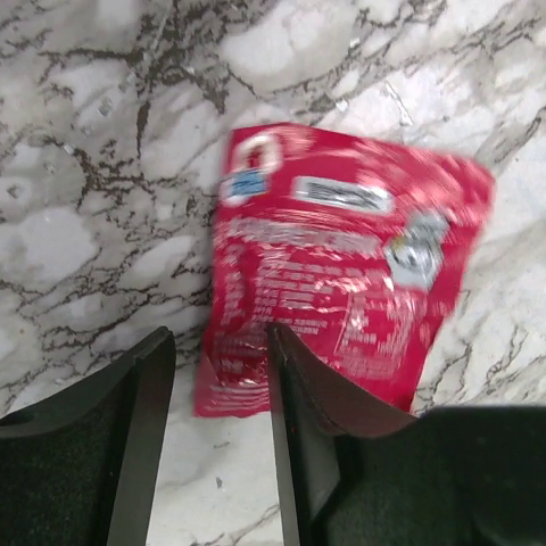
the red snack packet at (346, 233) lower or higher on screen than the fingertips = Higher
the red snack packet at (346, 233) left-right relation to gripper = Right
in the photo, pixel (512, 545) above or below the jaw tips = Below
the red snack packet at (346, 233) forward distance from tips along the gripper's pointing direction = 20 mm
